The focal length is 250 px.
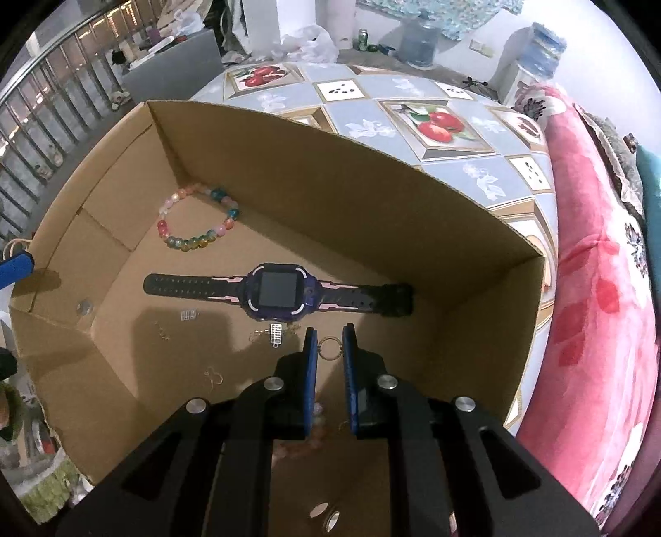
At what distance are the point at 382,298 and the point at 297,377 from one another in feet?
0.383

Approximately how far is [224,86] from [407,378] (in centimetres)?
47.6

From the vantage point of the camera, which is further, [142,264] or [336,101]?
[336,101]

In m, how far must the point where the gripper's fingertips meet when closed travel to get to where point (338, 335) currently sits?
0.054

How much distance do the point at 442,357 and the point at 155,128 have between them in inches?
11.65

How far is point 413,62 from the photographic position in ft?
4.060

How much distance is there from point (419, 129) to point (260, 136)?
0.230 m

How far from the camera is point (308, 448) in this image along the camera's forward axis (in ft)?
0.499

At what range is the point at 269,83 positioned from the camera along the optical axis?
0.311 meters

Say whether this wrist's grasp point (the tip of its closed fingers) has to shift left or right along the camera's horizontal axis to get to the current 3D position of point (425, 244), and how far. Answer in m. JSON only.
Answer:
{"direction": "right", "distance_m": 0.054}

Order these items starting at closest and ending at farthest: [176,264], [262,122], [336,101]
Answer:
[262,122], [176,264], [336,101]

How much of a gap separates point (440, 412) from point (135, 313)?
0.811 ft

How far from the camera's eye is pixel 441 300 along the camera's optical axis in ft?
0.573

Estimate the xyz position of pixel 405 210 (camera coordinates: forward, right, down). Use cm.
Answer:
(12.3, 4.0, -3.2)

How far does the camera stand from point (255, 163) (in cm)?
15.7

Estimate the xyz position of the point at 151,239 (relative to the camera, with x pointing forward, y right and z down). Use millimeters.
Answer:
(213, -180, -34)

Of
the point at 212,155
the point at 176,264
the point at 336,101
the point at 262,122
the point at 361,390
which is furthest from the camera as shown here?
the point at 336,101

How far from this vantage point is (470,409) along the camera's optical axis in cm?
6.1

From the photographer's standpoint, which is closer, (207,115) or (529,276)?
(529,276)

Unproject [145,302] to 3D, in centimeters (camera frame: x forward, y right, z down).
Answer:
(18.9, -16.8, 2.8)

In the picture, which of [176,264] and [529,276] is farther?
[176,264]

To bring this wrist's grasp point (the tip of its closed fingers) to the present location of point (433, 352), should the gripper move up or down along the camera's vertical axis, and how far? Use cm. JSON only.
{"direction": "down", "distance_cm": 2.0}

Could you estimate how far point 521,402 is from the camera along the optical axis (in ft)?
0.508

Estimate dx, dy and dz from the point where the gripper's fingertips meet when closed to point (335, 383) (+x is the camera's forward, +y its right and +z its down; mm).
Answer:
(41, 4, 42)

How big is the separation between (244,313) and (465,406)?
165 millimetres

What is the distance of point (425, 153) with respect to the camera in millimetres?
252

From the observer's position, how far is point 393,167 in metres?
0.103
